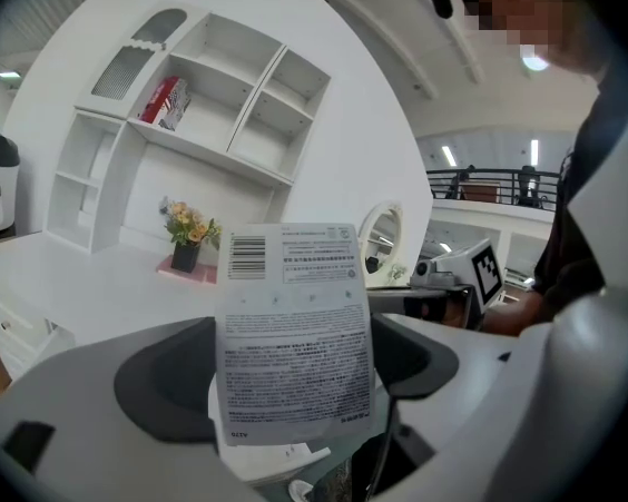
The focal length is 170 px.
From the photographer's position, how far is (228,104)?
0.597 m

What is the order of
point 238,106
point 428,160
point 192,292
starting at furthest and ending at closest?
1. point 428,160
2. point 238,106
3. point 192,292

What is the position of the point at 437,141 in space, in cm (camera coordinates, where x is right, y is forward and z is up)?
(381.0, 392.6, 320.1)

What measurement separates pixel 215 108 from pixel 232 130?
34.8 centimetres

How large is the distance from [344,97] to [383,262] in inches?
56.05

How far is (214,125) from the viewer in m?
0.617

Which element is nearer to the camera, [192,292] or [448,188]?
[192,292]

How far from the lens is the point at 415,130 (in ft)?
12.513

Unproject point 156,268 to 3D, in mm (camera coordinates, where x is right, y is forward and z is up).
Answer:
(-617, 500, -81)

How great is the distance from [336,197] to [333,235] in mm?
1068

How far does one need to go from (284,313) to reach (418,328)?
2.81 inches

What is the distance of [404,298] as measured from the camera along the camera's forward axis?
0.151 meters

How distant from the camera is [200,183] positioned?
26.41 inches

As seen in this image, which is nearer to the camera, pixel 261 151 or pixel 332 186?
pixel 261 151

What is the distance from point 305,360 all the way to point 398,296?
0.107 metres

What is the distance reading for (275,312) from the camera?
91mm

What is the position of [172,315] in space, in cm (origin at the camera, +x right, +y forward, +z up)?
(-39.3, 36.4, -19.1)

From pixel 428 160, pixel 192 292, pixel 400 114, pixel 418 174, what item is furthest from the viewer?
pixel 428 160

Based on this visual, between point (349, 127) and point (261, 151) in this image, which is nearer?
point (261, 151)

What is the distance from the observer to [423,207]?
1.828 metres

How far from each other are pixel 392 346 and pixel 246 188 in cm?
89.5

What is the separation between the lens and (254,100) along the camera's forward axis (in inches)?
19.09

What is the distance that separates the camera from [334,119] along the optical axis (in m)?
0.939
